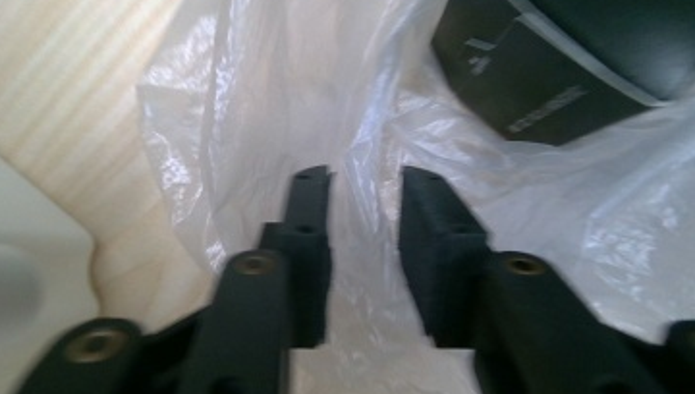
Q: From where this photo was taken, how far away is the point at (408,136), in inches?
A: Its depth is about 4.9 in.
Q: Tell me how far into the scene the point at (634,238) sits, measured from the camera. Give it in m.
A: The point at (634,238) sits about 0.119 m away.
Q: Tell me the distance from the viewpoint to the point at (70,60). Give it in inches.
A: Approximately 5.5 in.
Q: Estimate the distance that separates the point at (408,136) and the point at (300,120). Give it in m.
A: Close to 0.032 m.
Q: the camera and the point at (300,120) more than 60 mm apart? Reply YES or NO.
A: YES
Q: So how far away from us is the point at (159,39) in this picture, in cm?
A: 13.9 cm from the camera.
